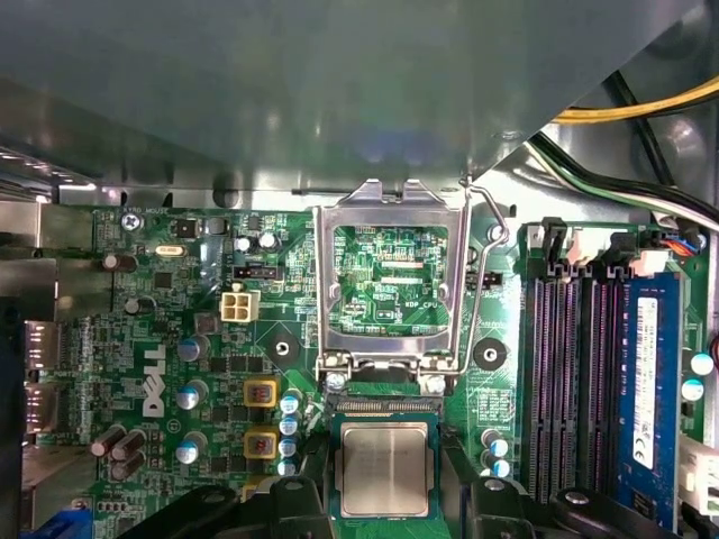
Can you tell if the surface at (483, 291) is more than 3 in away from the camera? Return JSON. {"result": true}
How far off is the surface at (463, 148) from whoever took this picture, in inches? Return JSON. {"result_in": 4.2}
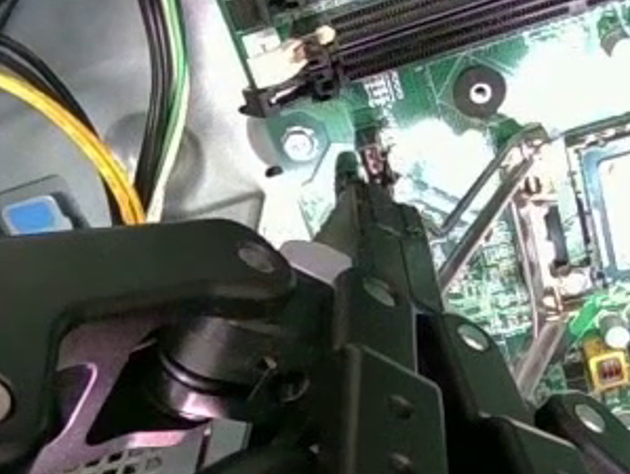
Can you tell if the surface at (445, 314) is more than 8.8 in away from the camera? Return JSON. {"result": false}
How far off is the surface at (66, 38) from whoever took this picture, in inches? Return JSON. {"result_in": 8.0}
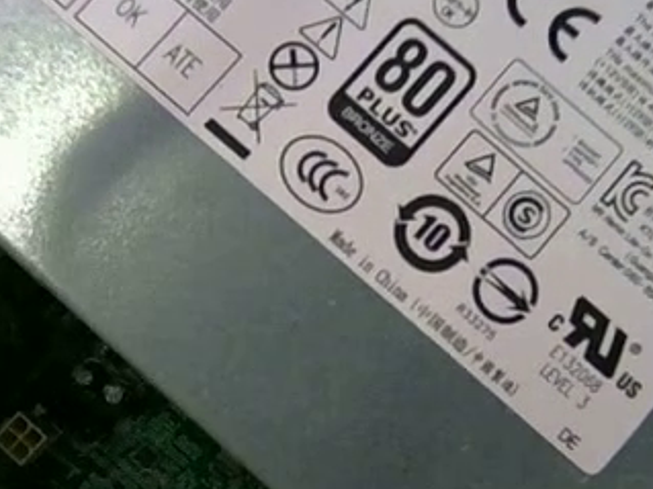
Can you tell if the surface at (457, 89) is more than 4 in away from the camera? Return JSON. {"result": false}
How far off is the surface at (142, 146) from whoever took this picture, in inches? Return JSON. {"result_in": 2.8}
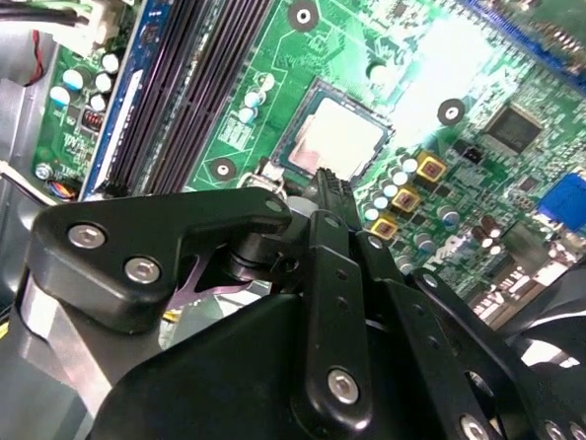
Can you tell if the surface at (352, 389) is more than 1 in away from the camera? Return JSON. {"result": true}
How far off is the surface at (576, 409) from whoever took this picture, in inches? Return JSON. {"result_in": 5.0}
